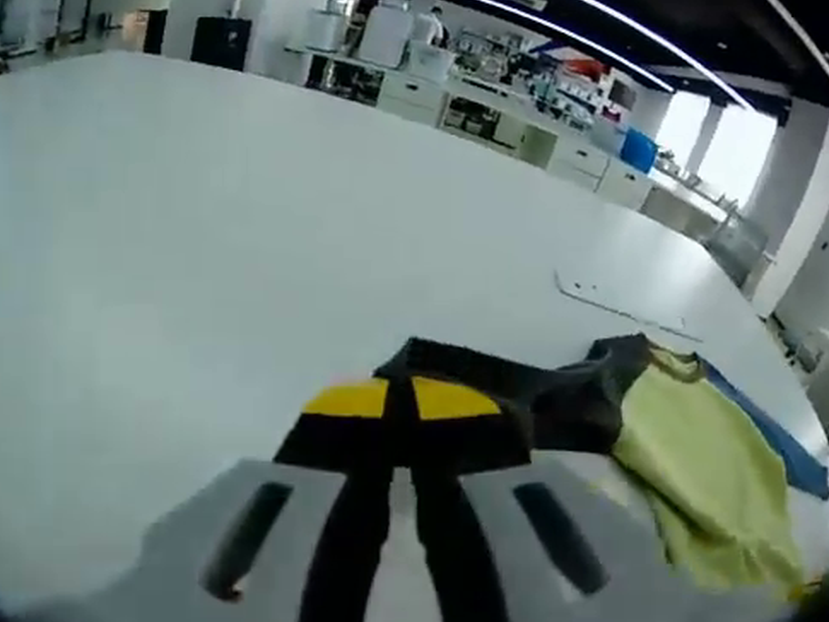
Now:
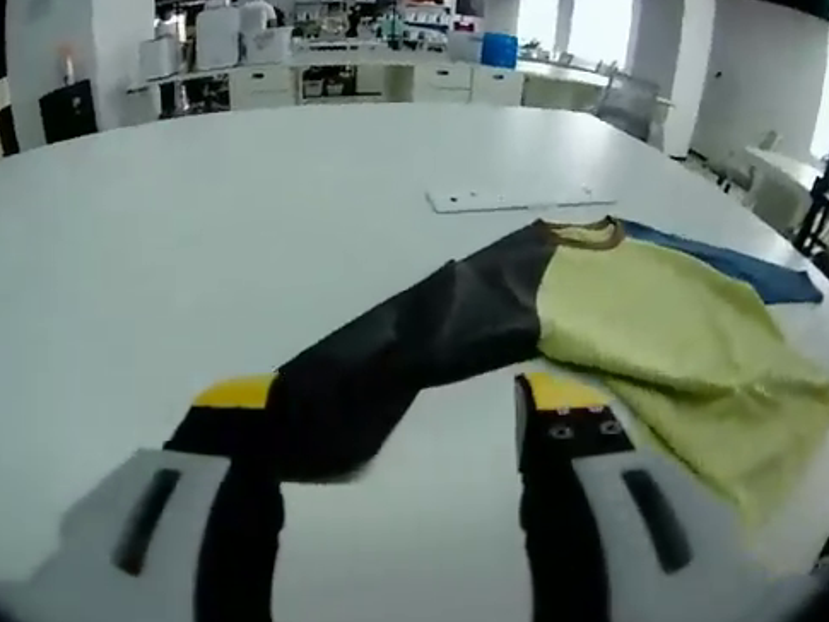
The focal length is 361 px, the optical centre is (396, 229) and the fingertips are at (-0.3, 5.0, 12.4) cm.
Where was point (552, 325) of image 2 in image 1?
[628, 433]
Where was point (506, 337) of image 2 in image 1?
[589, 428]
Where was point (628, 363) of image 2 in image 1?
[669, 486]
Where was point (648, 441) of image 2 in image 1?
[658, 556]
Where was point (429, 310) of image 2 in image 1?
[539, 381]
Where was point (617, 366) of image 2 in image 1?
[661, 485]
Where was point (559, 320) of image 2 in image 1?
[633, 430]
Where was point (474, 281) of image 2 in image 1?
[580, 369]
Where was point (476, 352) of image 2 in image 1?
[564, 433]
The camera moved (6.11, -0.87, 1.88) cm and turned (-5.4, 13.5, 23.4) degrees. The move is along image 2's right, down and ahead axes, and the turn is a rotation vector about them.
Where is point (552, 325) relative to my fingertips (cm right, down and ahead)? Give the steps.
In image 1: (628, 433)
Lens distortion: too large to triangulate
Depth by eye: about 26.1 cm
Right of the camera: about 12.5 cm
Down from the camera: about 7.6 cm
Offset = (right, down, depth) - fingertips = (12.5, 7.6, 26.1) - (-0.3, 5.0, 12.4) = (12.8, 2.6, 13.7) cm
Between the fingers? no
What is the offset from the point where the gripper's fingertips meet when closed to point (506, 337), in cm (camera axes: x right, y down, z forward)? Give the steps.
In image 1: (589, 428)
Lens distortion: too large to triangulate
Depth by eye: about 25.3 cm
Right of the camera: about 8.3 cm
Down from the camera: about 8.1 cm
Offset = (right, down, depth) - fingertips = (8.3, 8.1, 25.3) - (-0.3, 5.0, 12.4) = (8.6, 3.1, 12.9) cm
Between the fingers? no
